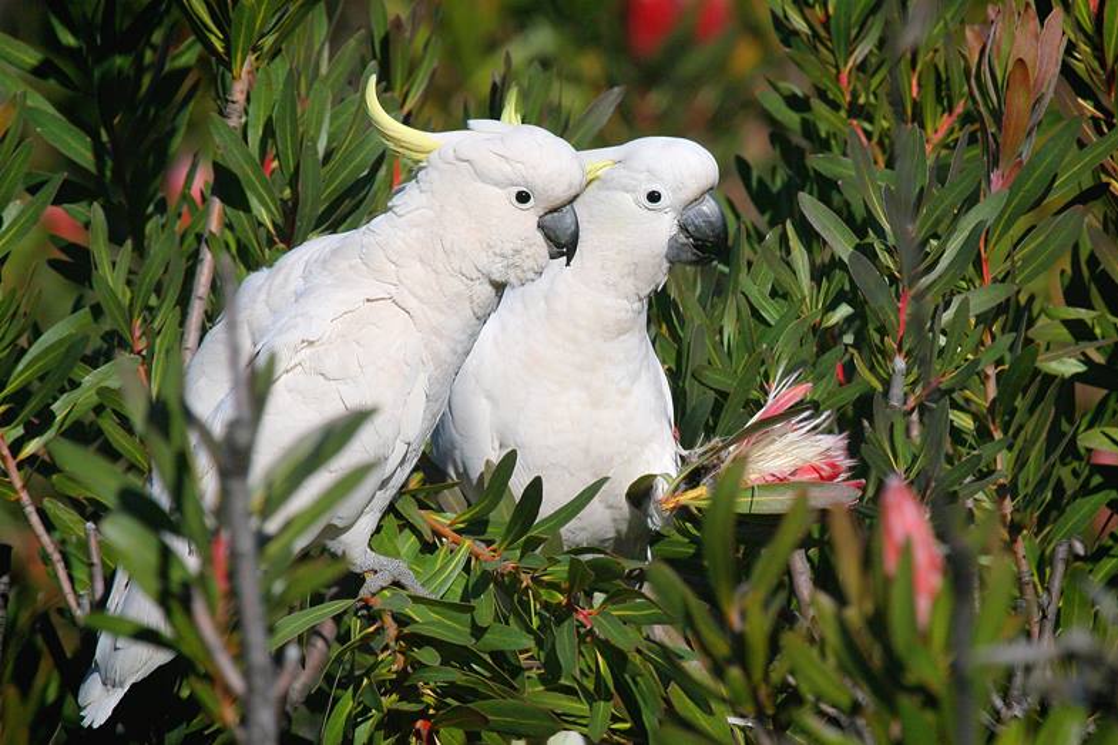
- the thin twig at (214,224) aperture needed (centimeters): 1
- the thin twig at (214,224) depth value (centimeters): 118
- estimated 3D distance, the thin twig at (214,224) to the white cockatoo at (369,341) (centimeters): 16
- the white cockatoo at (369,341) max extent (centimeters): 45
